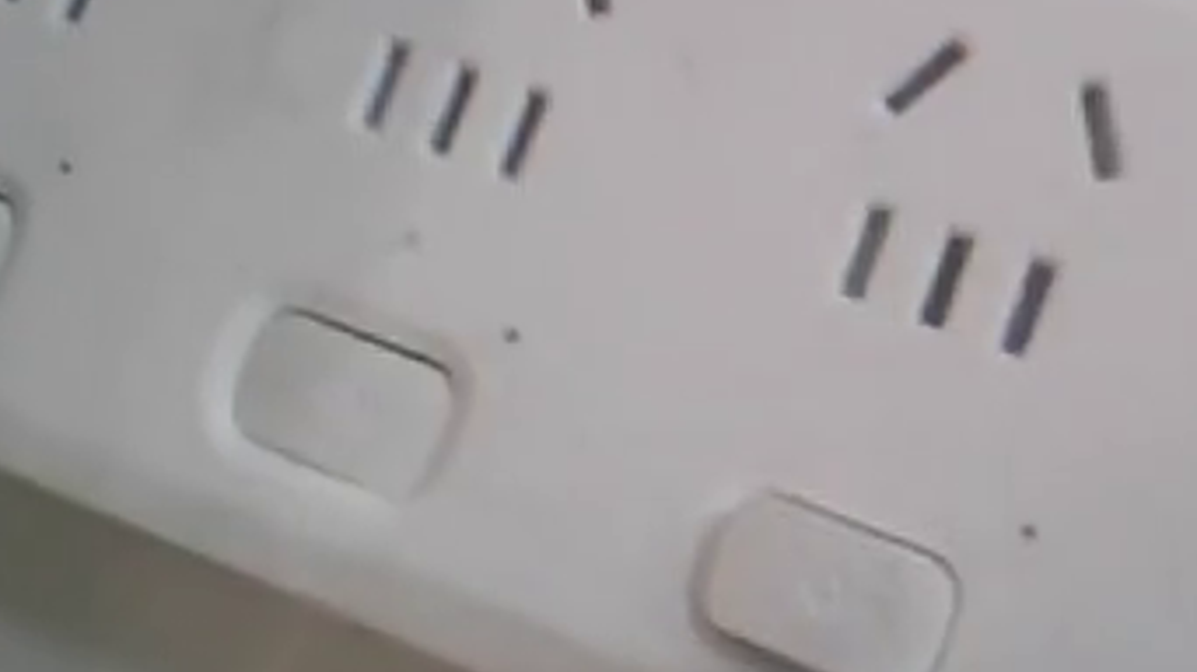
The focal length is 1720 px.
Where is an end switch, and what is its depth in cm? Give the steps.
Position in the image: (827, 589)
Edges: (708, 548), (943, 648)
Size in the image = √((943 − 708)² + (648 − 548)²) = 255 px
Real size ≈ 1.8 cm
Distance = focal length × real size / size in the image = 1720 × 1.8 / 255 = 12.1 cm
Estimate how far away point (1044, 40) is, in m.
0.127
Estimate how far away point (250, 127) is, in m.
0.137
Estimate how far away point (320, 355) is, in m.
0.131
